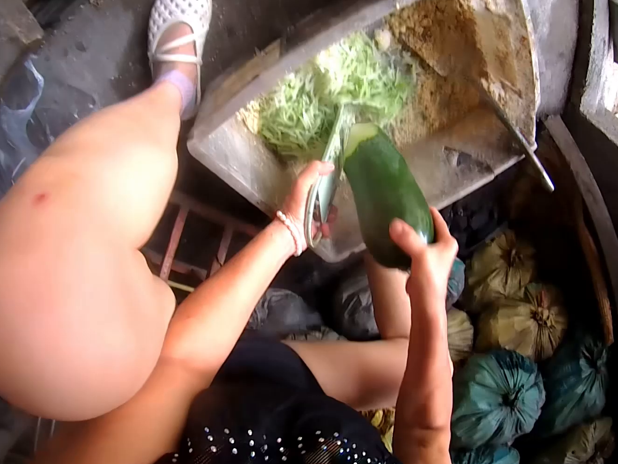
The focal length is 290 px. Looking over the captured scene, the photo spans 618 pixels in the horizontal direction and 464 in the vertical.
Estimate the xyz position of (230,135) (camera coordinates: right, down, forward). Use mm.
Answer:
(-113, -140, 389)

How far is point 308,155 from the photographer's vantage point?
459mm

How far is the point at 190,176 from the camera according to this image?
54.5cm

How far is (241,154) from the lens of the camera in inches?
15.59

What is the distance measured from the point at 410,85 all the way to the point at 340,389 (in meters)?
0.55

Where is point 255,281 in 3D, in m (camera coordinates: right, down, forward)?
(-0.057, 0.053, 0.301)

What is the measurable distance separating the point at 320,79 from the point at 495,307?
2.869 feet

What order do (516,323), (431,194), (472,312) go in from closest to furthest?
(431,194), (516,323), (472,312)

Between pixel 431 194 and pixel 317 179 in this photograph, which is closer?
pixel 317 179

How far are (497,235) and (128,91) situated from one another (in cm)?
116.1

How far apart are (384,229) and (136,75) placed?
45.2cm

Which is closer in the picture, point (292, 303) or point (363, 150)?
point (363, 150)

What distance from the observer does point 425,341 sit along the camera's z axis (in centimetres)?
31.8

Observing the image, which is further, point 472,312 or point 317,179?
point 472,312

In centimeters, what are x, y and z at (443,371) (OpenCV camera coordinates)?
(17.6, 17.8, 30.7)

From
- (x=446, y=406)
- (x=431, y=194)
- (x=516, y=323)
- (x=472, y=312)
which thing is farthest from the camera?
(x=472, y=312)

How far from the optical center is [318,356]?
1.398ft

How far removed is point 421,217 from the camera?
33.9 centimetres

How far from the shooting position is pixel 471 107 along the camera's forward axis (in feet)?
1.67

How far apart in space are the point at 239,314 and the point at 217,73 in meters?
0.36

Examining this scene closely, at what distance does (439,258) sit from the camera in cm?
31.4

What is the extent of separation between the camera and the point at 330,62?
37.9 cm

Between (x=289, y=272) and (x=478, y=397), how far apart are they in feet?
2.38
